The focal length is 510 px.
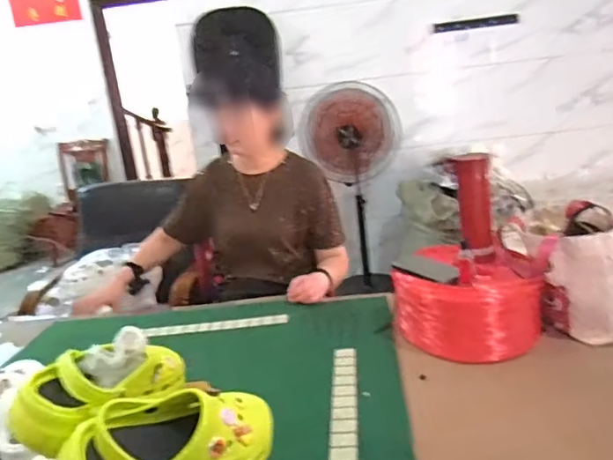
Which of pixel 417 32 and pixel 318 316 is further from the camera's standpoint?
pixel 417 32

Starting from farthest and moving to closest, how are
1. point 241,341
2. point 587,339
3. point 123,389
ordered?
point 241,341 > point 587,339 > point 123,389

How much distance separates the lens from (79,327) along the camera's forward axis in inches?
44.18

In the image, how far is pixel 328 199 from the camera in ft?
4.445

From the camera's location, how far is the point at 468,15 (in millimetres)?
2228

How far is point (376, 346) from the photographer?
96.7 cm

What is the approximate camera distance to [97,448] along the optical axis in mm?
531

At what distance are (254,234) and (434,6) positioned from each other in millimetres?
1527

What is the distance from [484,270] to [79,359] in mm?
691

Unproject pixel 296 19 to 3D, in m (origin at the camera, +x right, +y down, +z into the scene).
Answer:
(-0.045, -0.937, 2.261)

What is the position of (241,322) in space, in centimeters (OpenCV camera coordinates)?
(-14.0, 20.0, 110.1)

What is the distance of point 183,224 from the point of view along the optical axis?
1458 millimetres

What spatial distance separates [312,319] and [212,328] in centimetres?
21.5

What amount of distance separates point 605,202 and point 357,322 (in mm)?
1480

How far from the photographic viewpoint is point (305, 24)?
2.282 meters

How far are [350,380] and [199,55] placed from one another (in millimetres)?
1921

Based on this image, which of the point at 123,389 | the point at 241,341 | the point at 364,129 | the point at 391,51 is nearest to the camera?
the point at 123,389

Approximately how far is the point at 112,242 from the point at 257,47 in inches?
42.91

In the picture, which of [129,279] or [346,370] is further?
[129,279]

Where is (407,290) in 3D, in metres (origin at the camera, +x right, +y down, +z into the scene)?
(0.188, 0.112, 0.946)

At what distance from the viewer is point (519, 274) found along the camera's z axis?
88.4 centimetres

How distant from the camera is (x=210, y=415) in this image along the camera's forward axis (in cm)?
58.6

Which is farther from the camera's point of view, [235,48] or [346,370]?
[235,48]
